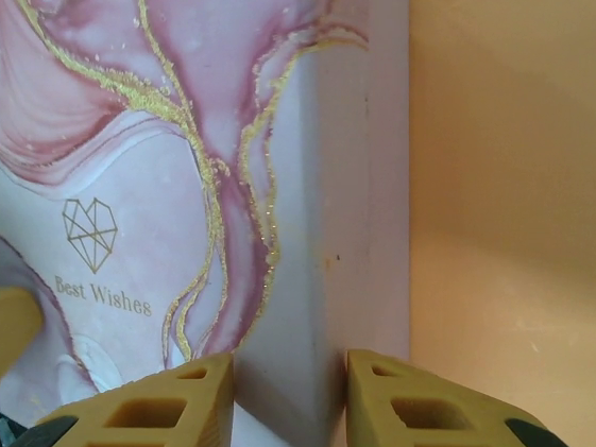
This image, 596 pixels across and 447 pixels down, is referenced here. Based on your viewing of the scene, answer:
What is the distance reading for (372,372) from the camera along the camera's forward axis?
0.08m

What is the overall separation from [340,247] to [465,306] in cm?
7.2

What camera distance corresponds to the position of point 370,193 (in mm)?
95

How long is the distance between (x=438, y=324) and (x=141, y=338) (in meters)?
0.09

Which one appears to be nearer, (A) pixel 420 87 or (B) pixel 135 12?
(B) pixel 135 12

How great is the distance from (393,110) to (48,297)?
121 millimetres

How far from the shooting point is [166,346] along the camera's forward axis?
0.10m

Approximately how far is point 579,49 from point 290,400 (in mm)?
109

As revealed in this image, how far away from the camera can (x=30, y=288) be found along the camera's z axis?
0.14m

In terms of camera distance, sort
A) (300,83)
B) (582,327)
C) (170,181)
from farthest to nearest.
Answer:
(582,327), (170,181), (300,83)

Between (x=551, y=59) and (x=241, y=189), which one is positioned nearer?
(x=241, y=189)

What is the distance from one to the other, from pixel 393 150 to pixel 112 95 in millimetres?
71

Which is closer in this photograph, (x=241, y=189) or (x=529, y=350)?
(x=241, y=189)

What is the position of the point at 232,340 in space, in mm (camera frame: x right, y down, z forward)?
(-14, 25, 89)

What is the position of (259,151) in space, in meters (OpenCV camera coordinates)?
(-0.007, -0.013, 0.075)

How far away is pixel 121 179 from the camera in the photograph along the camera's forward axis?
0.10 metres

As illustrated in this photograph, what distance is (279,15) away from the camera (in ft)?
0.22

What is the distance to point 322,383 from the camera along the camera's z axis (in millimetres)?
80

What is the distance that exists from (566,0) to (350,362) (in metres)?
0.10

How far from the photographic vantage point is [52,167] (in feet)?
0.38

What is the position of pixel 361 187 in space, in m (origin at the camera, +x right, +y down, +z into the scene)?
(0.014, -0.008, 0.090)

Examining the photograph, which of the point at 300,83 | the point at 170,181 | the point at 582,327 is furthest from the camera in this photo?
the point at 582,327

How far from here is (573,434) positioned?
12.3 cm
